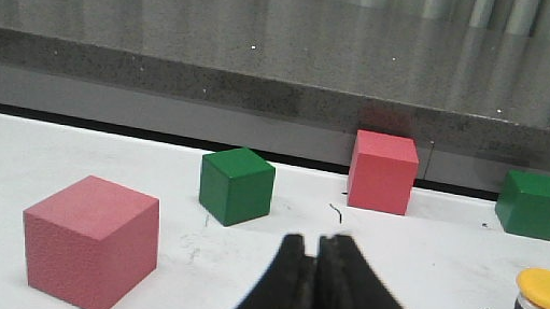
[request] Does the pink cube at [89, 235] have a width larger than 5.4 cm?
[reply] yes
